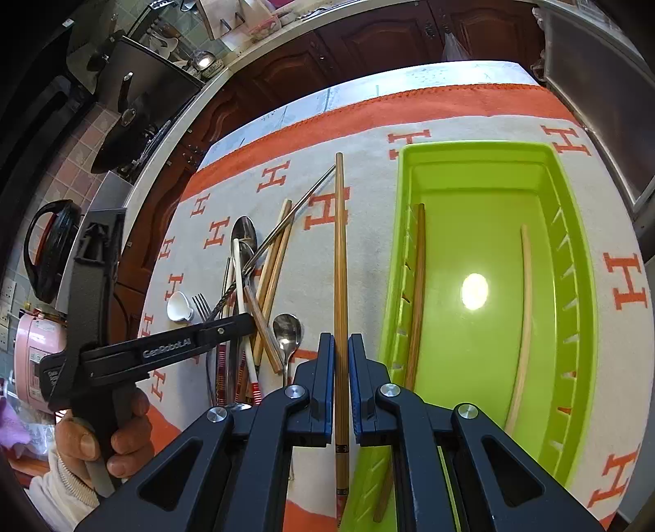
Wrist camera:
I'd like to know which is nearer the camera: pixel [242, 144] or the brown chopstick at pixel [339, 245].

brown chopstick at pixel [339, 245]

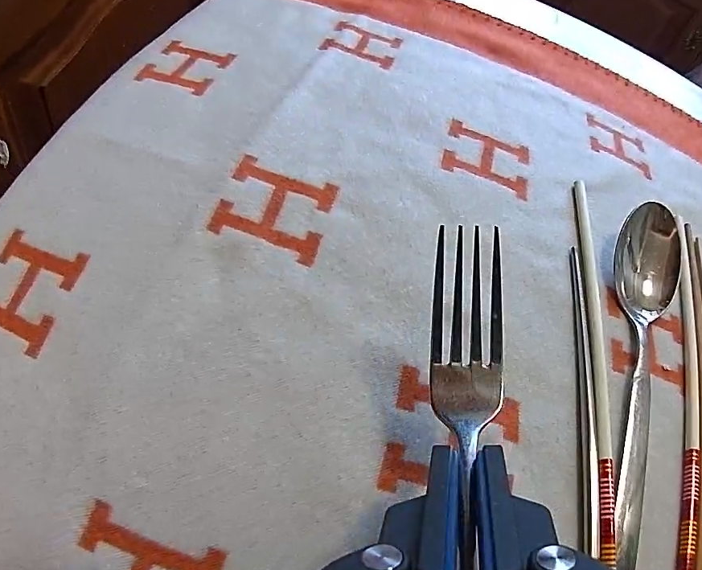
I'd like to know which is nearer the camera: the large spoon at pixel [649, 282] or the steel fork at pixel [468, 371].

steel fork

